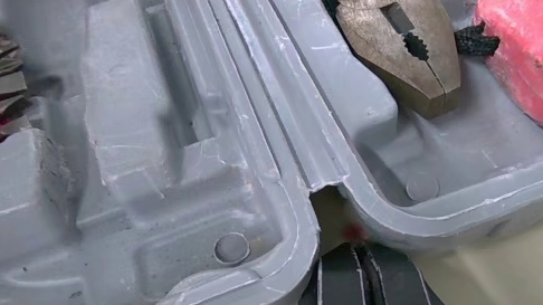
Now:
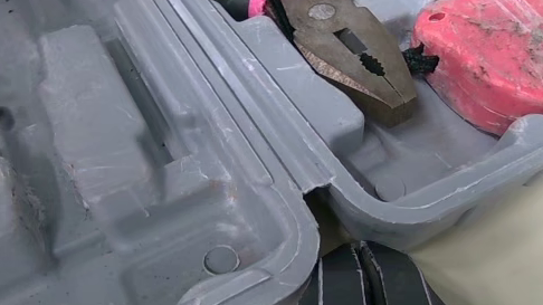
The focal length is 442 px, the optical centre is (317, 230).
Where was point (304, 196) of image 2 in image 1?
[311, 194]
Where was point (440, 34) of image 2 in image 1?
[504, 11]
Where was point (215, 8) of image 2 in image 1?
out of view
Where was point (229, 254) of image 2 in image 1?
[240, 242]
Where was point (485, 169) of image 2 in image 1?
[525, 178]
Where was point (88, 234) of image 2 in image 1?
[109, 209]
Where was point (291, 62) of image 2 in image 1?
[327, 40]
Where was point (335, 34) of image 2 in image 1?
[382, 9]
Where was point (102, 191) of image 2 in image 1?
[118, 171]
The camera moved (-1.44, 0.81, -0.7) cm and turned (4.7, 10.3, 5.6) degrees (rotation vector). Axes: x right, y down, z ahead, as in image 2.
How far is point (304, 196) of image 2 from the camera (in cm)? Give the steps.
In image 1: (311, 194)
Lens distortion: small
Without the rotation = (311, 194) rotated by (-4.7, -10.3, -5.6) degrees = (229, 235)
Parallax in x = 229 - 304 = -75 px
Pixels from centre = 229 - 317 = -88 px
Depth = (focal length · move right - pixels from centre · move ahead) / parallax = (442 · (-1.44) - (-88) · (-0.7)) / (-75) = (-636.48 - 61.6) / (-75) = -698.08 / (-75) = 9.3 cm
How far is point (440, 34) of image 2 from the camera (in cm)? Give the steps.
In image 1: (504, 11)
Lens distortion: small
Without the rotation = (504, 11) rotated by (-4.7, -10.3, -5.6) degrees = (393, 52)
Parallax in x = 393 - 440 = -47 px
Pixels from centre = 393 - 317 = 76 px
Depth = (focal length · move right - pixels from centre · move ahead) / parallax = (442 · (-1.44) - 76 · (-0.7)) / (-47) = (-636.48 - (-53.2)) / (-47) = -583.28 / (-47) = 12.4 cm
